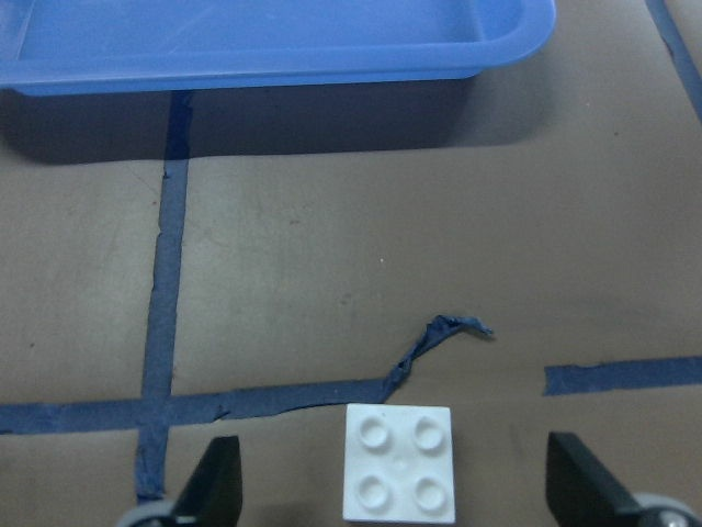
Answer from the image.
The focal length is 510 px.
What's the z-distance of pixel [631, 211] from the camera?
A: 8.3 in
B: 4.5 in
A
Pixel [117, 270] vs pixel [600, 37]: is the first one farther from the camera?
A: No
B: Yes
A
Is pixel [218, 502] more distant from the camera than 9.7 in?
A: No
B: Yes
A
